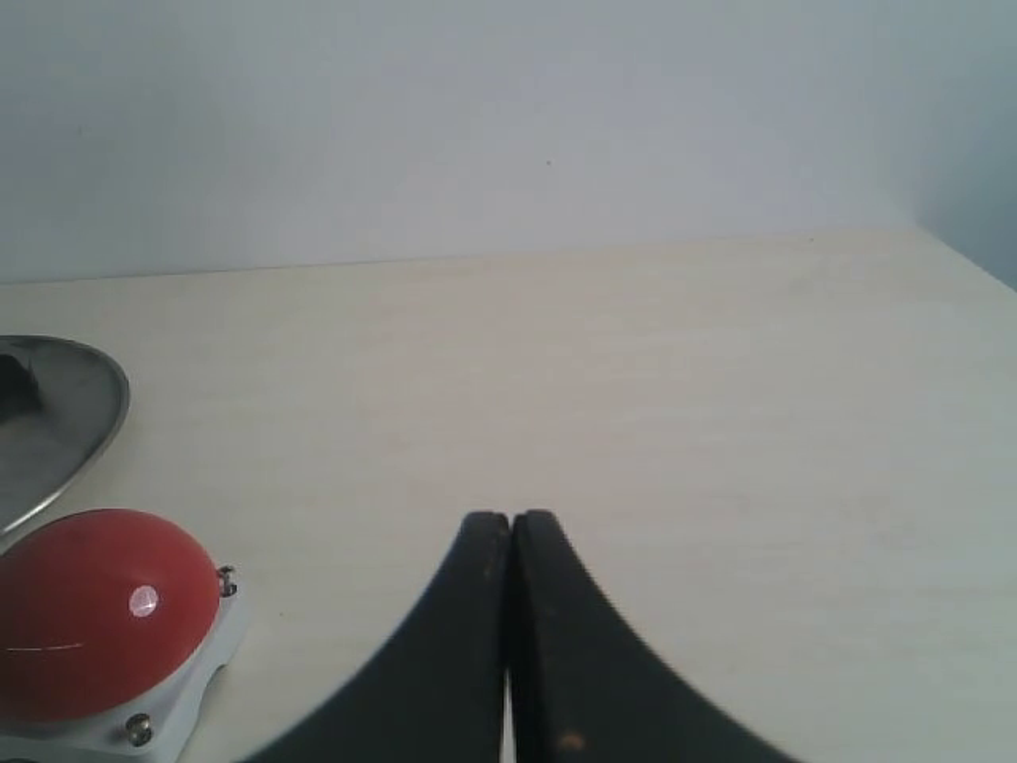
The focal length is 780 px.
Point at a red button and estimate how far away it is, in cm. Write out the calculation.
Location: (107, 588)
Opposite edges: (109, 511), (109, 708)
Span in pixels = 708 - 511 = 197 px
Actual span ≈ 7.7 cm
Distance = focal length · actual span / span in pixels = 780 · 7.7 / 197 = 30.5 cm
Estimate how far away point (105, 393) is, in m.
0.50
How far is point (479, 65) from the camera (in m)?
0.60
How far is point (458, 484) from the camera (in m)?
0.43
